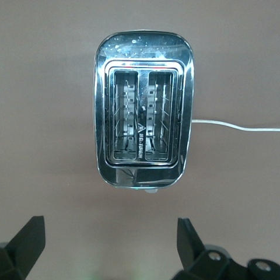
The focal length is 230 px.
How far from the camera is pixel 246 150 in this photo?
1.861ft

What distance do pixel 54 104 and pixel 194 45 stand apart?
13.63 inches

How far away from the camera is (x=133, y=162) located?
37.6cm

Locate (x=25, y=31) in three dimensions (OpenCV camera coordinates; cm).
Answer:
(-25.4, -24.0, 48.4)

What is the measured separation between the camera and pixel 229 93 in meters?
0.532

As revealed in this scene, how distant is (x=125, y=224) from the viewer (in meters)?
0.609

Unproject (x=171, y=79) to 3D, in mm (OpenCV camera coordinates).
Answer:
(48, -92, 346)

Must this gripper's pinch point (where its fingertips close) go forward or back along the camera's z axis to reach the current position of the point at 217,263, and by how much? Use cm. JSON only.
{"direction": "back", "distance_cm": 6.2}

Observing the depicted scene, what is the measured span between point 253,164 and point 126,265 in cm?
44.5

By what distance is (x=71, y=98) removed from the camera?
52.3 cm

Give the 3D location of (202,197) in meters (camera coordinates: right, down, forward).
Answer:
(0.161, 0.150, 0.595)

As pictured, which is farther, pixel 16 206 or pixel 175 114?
pixel 16 206

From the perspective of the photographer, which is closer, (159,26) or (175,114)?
(175,114)

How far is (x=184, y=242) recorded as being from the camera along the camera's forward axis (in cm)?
13.2

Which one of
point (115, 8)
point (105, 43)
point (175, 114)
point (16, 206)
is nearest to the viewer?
point (105, 43)

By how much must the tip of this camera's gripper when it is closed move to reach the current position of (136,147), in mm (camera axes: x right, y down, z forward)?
(13, -48, 209)

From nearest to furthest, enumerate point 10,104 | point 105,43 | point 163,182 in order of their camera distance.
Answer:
point 105,43 → point 163,182 → point 10,104

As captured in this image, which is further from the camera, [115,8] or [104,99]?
[115,8]

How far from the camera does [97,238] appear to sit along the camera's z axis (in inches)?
24.30

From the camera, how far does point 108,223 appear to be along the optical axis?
0.607 meters

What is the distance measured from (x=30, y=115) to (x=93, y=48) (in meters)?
0.218

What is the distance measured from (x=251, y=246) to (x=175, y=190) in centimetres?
27.9

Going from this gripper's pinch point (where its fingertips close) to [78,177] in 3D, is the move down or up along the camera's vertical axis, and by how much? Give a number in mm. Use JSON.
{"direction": "down", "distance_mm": 36}

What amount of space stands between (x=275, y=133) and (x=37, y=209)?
636 mm

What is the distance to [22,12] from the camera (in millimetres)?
475

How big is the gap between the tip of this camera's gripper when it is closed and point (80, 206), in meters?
0.465

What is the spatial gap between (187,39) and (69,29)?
262mm
